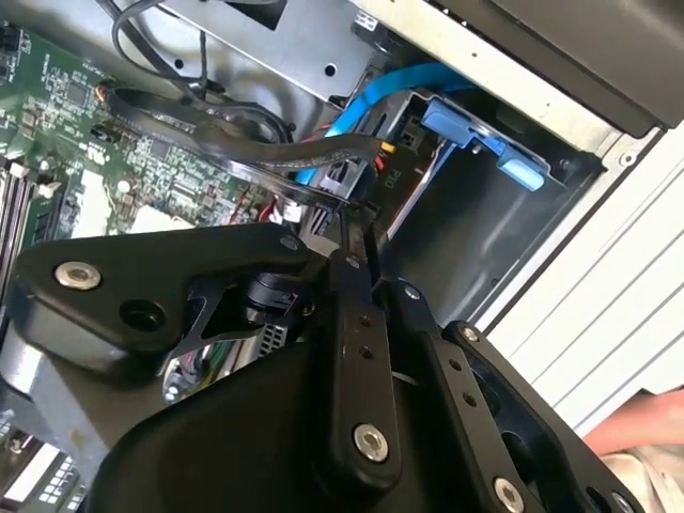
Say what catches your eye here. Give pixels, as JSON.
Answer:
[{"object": "black wire plug", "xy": [389, 180]}]

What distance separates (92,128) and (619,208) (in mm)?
383

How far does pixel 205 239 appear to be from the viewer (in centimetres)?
9.7

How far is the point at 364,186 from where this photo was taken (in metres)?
0.162

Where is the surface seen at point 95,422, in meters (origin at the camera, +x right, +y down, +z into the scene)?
(-0.036, 0.025, 0.061)

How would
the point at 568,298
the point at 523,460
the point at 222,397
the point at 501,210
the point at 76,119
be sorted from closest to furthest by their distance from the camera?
the point at 222,397, the point at 523,460, the point at 501,210, the point at 76,119, the point at 568,298

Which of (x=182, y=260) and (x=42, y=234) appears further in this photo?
(x=42, y=234)

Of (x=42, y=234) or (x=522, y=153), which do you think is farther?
(x=42, y=234)

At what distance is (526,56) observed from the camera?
123mm

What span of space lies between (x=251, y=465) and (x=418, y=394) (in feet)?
0.135

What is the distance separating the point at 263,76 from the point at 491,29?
190mm

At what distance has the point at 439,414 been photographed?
3.20 inches

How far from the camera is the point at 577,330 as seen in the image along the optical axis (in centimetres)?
36.7

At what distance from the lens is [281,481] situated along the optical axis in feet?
0.204

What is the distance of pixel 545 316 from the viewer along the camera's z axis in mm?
362

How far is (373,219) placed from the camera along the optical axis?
0.162 metres

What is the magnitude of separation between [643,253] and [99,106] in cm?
41.4

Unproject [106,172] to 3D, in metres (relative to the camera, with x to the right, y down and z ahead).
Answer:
(-0.165, -0.058, 0.295)
